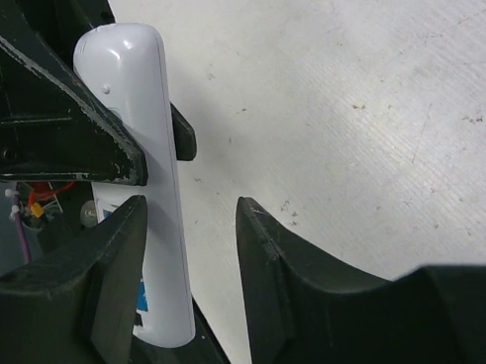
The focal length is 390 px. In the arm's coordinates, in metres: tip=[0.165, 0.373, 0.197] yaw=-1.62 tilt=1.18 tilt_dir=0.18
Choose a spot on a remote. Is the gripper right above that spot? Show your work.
Remote: pixel (162, 182)
Where the gripper would land: (309, 233)
Error right in the picture ≈ -0.009 m
Error up in the picture ≈ 0.009 m
Picture right, in the arm's axes = (cos(yaw), sin(yaw)) = (cos(-1.62), sin(-1.62)) = (-0.049, -0.999)
Picture up, in the arm's axes = (-sin(yaw), cos(yaw)) = (0.999, -0.049)
Move = error right × picture right + error up × picture up = -0.009 × (-0.049, -0.999) + 0.009 × (0.999, -0.049) = (0.009, 0.009) m
Goal = tip + move = (0.165, 0.373) + (0.009, 0.009) = (0.174, 0.382) m
Distance to move = √(0.009² + 0.009²) = 0.013 m
Lined up (within 0.02 m)? 0.013 < 0.02, so yes
